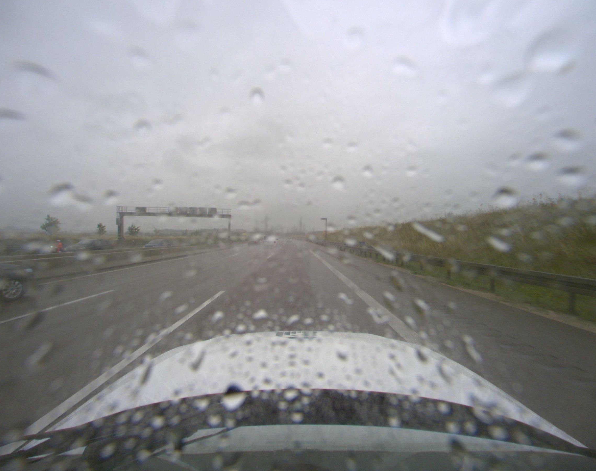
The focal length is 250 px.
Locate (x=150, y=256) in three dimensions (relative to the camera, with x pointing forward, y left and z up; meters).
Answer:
(17.79, 10.57, -1.51)

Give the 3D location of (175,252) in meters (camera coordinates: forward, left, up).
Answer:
(21.93, 10.78, -1.46)

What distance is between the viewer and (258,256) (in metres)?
79.2

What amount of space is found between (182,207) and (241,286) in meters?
42.8

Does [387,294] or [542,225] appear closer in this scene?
[387,294]

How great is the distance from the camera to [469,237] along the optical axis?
14126mm

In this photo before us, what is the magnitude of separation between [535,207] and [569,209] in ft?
7.91

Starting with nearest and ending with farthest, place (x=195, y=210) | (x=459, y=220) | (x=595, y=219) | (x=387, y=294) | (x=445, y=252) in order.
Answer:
(x=387, y=294), (x=595, y=219), (x=445, y=252), (x=459, y=220), (x=195, y=210)

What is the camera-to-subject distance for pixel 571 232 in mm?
9662

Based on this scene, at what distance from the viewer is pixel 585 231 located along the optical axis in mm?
9121

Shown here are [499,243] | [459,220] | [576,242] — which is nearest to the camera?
[576,242]

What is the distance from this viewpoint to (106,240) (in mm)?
42413

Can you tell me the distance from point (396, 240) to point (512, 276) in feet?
60.3

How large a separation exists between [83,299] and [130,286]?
177cm

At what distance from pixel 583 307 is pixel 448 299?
3.48 m

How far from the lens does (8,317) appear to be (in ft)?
16.5

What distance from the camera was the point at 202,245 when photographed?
3013 cm

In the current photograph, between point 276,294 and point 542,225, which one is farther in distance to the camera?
point 542,225

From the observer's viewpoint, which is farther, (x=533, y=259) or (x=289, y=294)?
(x=533, y=259)

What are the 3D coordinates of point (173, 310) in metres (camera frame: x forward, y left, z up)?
(5.38, 2.70, -1.58)

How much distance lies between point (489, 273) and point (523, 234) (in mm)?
6581

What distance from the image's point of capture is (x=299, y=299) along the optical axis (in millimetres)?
6291

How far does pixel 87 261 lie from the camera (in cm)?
1243
